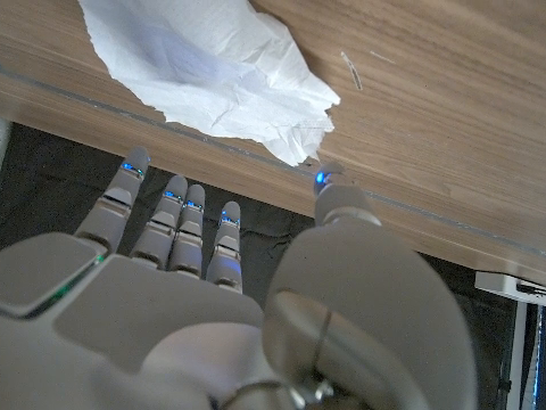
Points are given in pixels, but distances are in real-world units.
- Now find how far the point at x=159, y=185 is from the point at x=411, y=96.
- 59.8 cm
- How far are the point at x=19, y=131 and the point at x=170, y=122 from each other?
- 55.0 cm
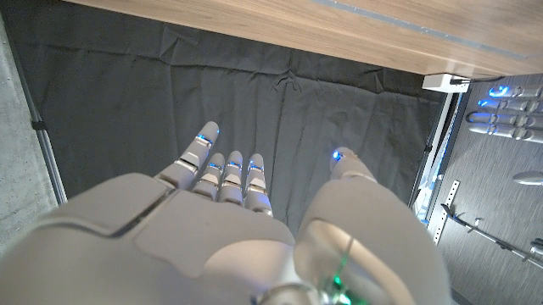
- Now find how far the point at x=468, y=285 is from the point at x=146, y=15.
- 252.4 cm
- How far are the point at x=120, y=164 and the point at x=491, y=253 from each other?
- 237.5 cm
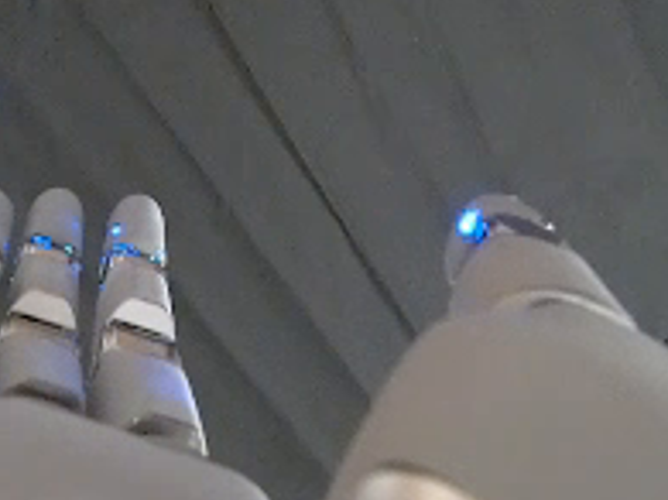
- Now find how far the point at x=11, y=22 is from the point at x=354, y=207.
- 38.0 cm
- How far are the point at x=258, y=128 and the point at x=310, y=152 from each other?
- 6.2 cm
